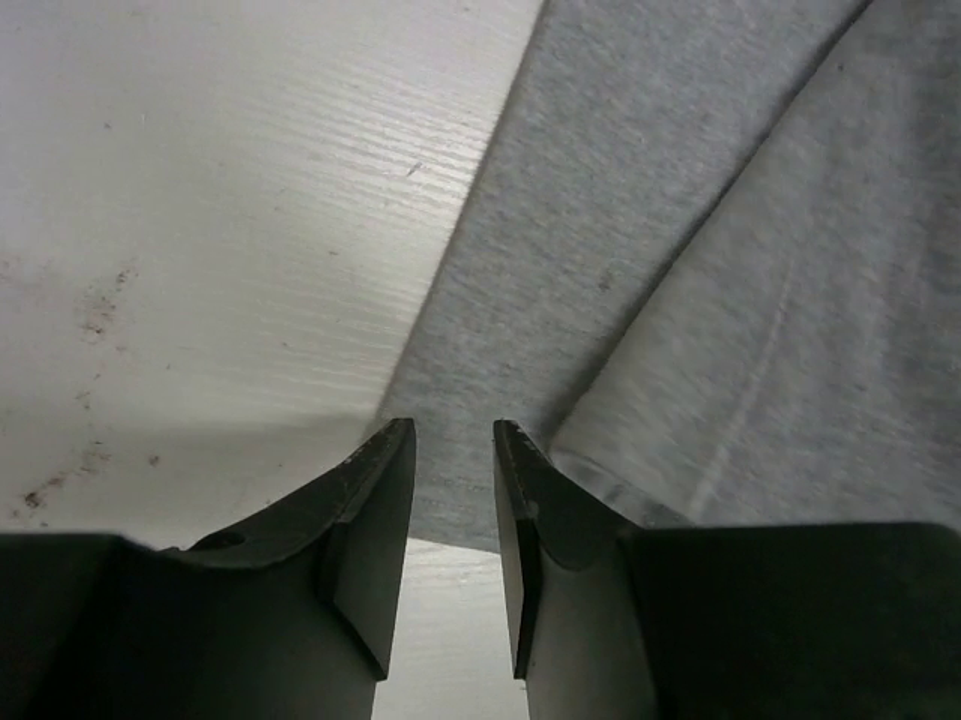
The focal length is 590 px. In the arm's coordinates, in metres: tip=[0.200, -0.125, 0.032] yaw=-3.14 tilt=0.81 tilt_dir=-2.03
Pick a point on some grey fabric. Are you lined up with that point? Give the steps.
Grey fabric: pixel (641, 105)
Where the gripper would land if lowered straight down: (414, 409)
Offset right in the image ≈ 0.077 m
Offset up in the image ≈ 0.092 m
Image right, in the arm's axes = (cos(yaw), sin(yaw)) = (cos(-3.14), sin(-3.14)) = (-1.000, -0.002)
Image up, in the arm's axes = (-sin(yaw), cos(yaw)) = (0.002, -1.000)
Move = offset right * image right + offset up * image up = 0.077 * (-1.000, -0.002) + 0.092 * (0.002, -1.000) = (-0.077, -0.092) m
New position = tip + move = (0.200, -0.125) + (-0.077, -0.092) = (0.123, -0.217) m
Distance to move = sqrt((-0.077)^2 + (-0.092)^2) = 0.120 m
Lined up (within 0.02 m)? 0.120 >= 0.02, so no
